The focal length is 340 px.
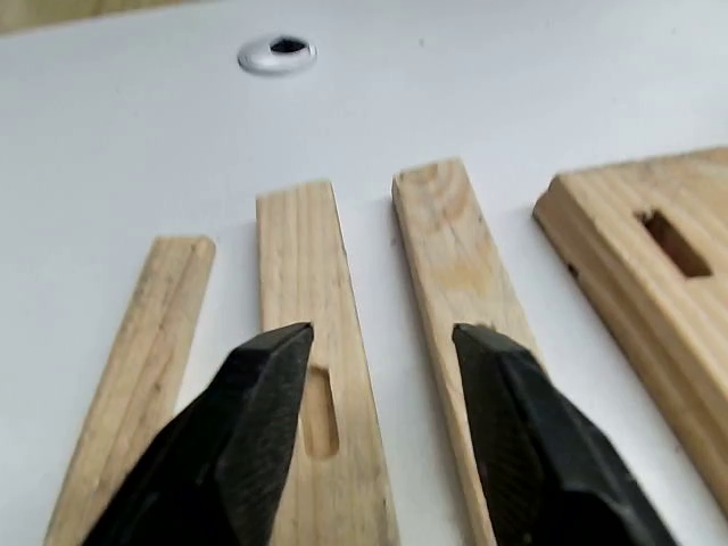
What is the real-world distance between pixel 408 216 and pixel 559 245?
2.92 inches

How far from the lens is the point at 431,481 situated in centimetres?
11.6

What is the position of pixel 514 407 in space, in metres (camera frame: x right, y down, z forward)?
(0.025, 0.019, 0.061)

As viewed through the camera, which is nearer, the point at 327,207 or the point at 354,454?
the point at 354,454

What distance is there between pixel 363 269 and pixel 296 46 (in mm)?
235

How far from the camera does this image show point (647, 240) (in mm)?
142

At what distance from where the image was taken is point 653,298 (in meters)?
0.126

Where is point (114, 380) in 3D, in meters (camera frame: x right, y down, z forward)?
(-0.095, 0.030, 0.126)

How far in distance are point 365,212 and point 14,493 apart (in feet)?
0.590

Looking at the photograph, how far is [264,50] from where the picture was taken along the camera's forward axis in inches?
11.10

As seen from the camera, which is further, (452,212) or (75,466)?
(452,212)

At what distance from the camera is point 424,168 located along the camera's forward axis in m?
0.180

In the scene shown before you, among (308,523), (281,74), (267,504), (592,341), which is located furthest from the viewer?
(281,74)

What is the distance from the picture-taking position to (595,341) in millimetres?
143

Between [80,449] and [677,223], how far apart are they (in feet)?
0.795

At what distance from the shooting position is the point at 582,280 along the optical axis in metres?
0.156

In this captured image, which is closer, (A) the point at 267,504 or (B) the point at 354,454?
(A) the point at 267,504

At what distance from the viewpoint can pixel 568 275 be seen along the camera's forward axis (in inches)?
6.37

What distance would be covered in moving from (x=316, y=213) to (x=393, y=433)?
0.338ft

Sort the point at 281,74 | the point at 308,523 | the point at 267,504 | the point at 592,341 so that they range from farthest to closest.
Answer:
the point at 281,74
the point at 592,341
the point at 308,523
the point at 267,504

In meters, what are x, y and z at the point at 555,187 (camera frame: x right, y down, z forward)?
(0.087, -0.053, 0.165)

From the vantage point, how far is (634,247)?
0.139 meters

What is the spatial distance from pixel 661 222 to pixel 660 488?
10.7 cm
